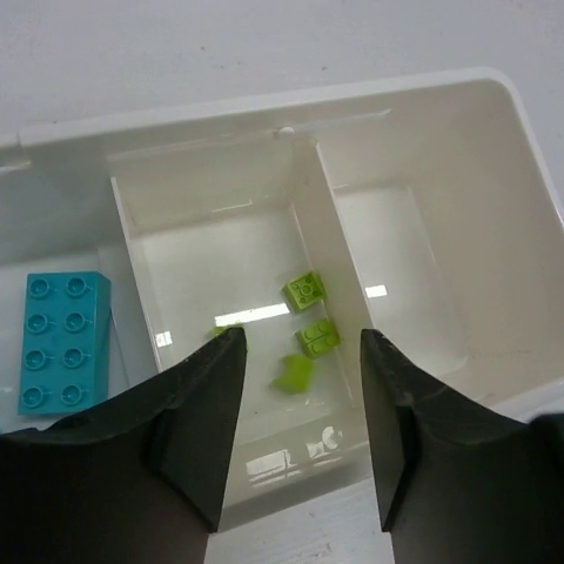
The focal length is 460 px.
**Question:** If a printed copy of the photo were rotated by 180 degrees twice, where would the teal-blue brick near x=67, y=310 be, right or left?
(1) left
(2) right
**Answer:** (1)

**Question:** If the camera pans right, does the white plastic tray near x=401, y=187 leave the frame later or earlier than whatever is at the centre right now?
(1) earlier
(2) later
**Answer:** (2)

**Question:** Moving the teal-blue brick near x=67, y=310 away from the photo's centre by pulling: which side is the puller on, right or left?
(1) right
(2) left
**Answer:** (2)

